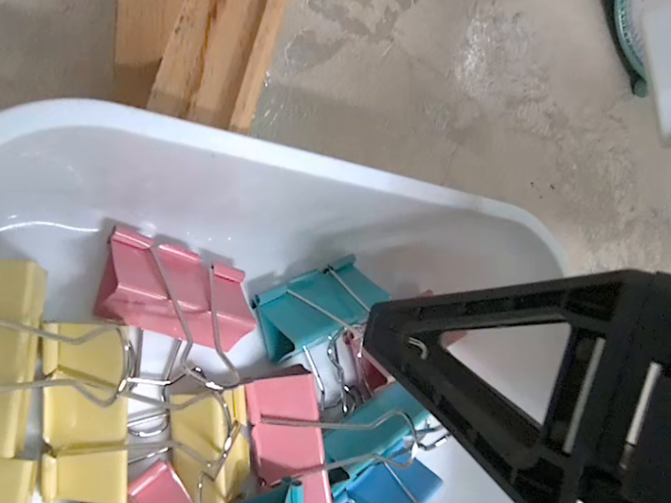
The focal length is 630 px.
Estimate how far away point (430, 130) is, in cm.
29.5
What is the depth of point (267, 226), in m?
0.21
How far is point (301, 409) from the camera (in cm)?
22.9
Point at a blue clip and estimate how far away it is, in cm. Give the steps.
Pixel: (321, 303)
Endpoints: (261, 333), (374, 283)
Apparent size = sqrt((374 - 261)**2 + (333 - 283)**2) = 124 px
Physical size ~ 4.8 cm
Depth = focal length * physical size / apparent size = 630 * 4.8 / 124 = 24.4 cm
